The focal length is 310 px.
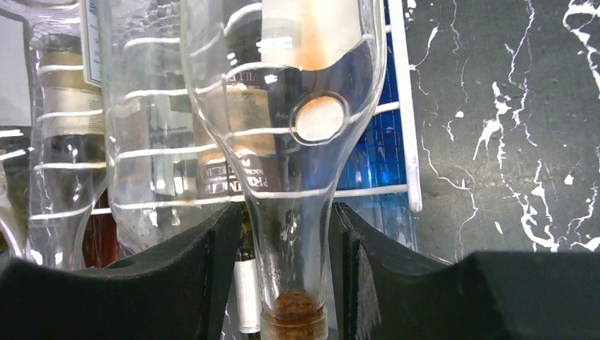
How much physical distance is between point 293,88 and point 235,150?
35mm

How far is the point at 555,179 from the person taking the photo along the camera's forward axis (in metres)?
0.229

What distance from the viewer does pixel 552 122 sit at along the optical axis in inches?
9.13

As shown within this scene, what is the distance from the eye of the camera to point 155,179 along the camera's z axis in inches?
6.86

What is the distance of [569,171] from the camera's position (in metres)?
0.227

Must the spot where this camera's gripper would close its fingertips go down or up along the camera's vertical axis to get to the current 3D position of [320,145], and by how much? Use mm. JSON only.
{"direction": "up", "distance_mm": 29}

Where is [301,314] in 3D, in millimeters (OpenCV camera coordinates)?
(0, 57, 124)

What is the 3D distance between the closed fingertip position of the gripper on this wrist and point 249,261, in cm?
11.8

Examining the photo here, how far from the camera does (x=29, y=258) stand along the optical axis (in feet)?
0.620

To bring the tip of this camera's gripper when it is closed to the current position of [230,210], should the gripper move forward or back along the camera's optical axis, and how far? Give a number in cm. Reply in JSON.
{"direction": "back", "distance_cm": 1.9}

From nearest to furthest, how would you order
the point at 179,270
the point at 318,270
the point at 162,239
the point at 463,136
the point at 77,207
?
the point at 179,270, the point at 318,270, the point at 162,239, the point at 77,207, the point at 463,136

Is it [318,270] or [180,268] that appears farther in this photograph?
[318,270]

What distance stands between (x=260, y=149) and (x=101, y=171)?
175 mm

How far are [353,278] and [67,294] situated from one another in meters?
0.067

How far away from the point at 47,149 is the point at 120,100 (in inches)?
3.82

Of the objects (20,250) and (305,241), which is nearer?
(305,241)

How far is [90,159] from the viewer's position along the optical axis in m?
0.232

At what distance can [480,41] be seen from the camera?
0.252m

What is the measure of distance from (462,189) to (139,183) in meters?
0.236

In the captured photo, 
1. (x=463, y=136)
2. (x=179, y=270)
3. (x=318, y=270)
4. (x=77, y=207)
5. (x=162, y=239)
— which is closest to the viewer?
(x=179, y=270)

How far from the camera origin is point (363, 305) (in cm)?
7.5

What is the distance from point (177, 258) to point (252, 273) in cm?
18.2

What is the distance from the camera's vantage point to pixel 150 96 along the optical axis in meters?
0.173

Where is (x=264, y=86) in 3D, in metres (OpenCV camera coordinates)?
(-0.015, -0.035, 0.126)

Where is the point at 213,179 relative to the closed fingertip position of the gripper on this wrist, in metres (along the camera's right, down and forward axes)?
(-0.044, -0.014, 0.032)

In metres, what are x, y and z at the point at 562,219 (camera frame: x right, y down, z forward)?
(0.196, 0.035, 0.227)

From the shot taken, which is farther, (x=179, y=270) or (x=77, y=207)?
(x=77, y=207)
